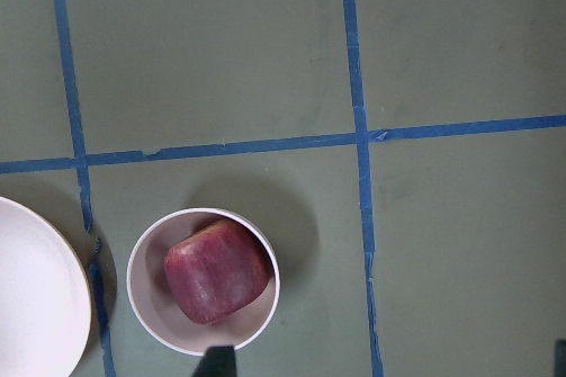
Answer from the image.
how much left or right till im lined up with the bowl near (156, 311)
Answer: left: 0.172 m
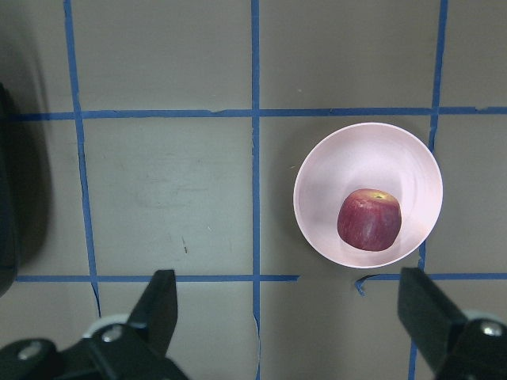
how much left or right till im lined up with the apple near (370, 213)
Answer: right: 0.114 m
